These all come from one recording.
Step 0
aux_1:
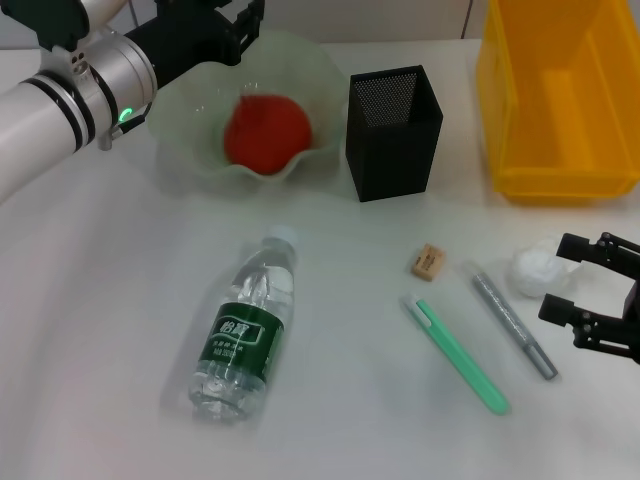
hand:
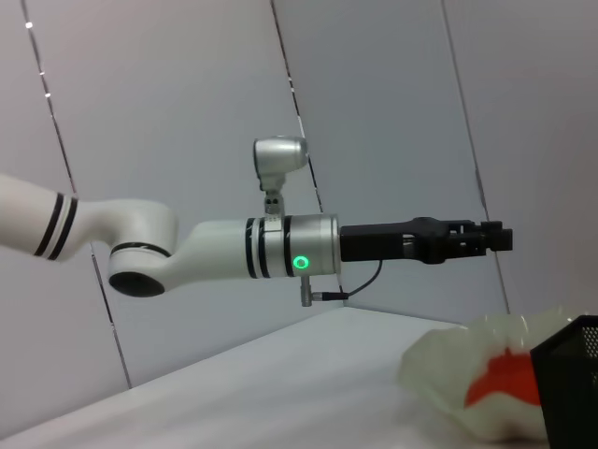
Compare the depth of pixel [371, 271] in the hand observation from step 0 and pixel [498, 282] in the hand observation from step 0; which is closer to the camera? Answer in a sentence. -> Looking at pixel [371, 271] in the hand observation from step 0 and pixel [498, 282] in the hand observation from step 0, what sits nearer the lens is pixel [498, 282] in the hand observation from step 0.
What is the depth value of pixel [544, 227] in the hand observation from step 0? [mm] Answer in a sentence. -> The range from the camera to pixel [544, 227] in the hand observation from step 0 is 633 millimetres.
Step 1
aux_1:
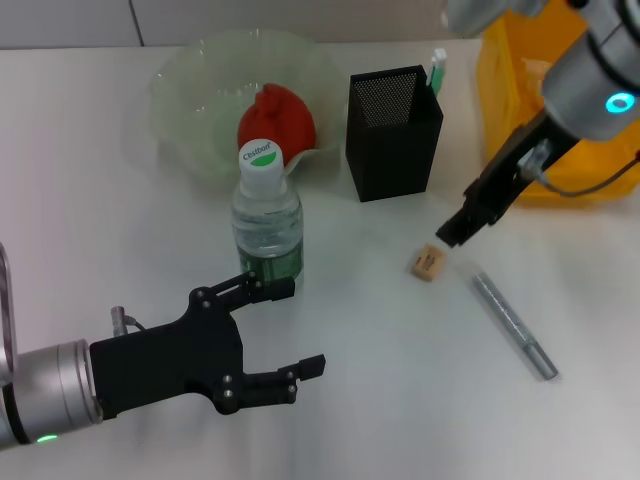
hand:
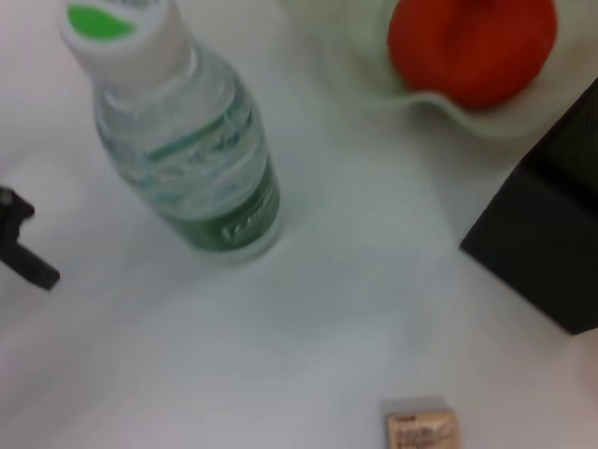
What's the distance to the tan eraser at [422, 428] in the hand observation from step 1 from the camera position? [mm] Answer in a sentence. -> The photo places the tan eraser at [422, 428] in the hand observation from step 1 at a depth of 267 millimetres.
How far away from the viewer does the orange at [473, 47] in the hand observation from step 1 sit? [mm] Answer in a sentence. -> Along the camera's viewing axis, the orange at [473, 47] in the hand observation from step 1 is 292 millimetres out.
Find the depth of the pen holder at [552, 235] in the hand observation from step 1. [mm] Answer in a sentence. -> The pen holder at [552, 235] in the hand observation from step 1 lies at roughly 221 millimetres from the camera.
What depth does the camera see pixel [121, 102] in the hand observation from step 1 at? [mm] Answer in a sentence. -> Looking through the camera, pixel [121, 102] in the hand observation from step 1 is about 174 millimetres away.
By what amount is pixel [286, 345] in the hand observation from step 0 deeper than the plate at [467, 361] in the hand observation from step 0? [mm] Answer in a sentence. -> The distance from the camera to pixel [286, 345] in the hand observation from step 0 minus the distance to the plate at [467, 361] in the hand observation from step 0 comes out to 317 millimetres.
